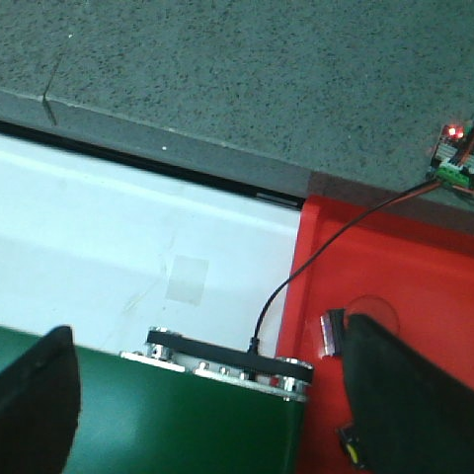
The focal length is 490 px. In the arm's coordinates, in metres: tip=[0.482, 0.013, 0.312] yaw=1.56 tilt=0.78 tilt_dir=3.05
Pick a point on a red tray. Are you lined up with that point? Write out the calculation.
Red tray: pixel (445, 268)
Going straight down, the gripper lands at: (194, 411)
Offset right in the image ≈ 0.224 m
Offset up in the image ≈ 0.118 m
Image right, in the arm's axes = (cos(yaw), sin(yaw)) = (cos(1.56), sin(1.56)) = (0.011, 1.000)
Image up, in the arm's axes = (-sin(yaw), cos(yaw)) = (-1.000, 0.011)
Move = offset right × image right + offset up × image up = 0.224 × (0.011, 1.000) + 0.118 × (-1.000, 0.011) = (-0.116, 0.225) m
Goal = tip + move = (0.482, 0.013) + (-0.116, 0.225) = (0.366, 0.238) m
Distance to move = √((-0.116)² + 0.225²) = 0.253 m
Lined up (within 0.02 m)? 0.253 ≥ 0.02, so no
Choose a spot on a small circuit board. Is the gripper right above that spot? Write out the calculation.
Small circuit board: pixel (458, 158)
Going straight down, the gripper lands at: (194, 411)
Offset right in the image ≈ 0.187 m
Offset up in the image ≈ 0.163 m
Image right, in the arm's axes = (cos(yaw), sin(yaw)) = (cos(1.56), sin(1.56)) = (0.011, 1.000)
Image up, in the arm's axes = (-sin(yaw), cos(yaw)) = (-1.000, 0.011)
Move = offset right × image right + offset up × image up = 0.187 × (0.011, 1.000) + 0.163 × (-1.000, 0.011) = (-0.161, 0.189) m
Goal = tip + move = (0.482, 0.013) + (-0.161, 0.189) = (0.321, 0.202) m
Distance to move = √((-0.161)² + 0.189²) = 0.248 m
Lined up (within 0.02 m)? 0.248 ≥ 0.02, so no
